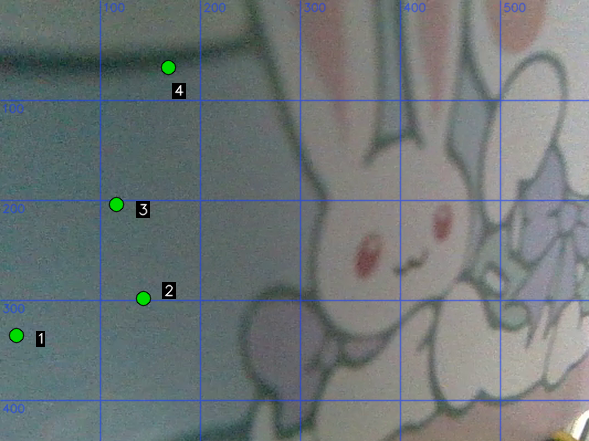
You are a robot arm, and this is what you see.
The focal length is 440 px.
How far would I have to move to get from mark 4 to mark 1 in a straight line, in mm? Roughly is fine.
about 24 mm
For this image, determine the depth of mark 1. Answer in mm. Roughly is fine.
about 33 mm
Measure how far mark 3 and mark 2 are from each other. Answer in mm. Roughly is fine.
about 8 mm
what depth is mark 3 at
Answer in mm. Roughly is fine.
about 35 mm
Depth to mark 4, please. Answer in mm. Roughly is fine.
about 34 mm
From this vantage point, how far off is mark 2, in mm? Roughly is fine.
about 37 mm
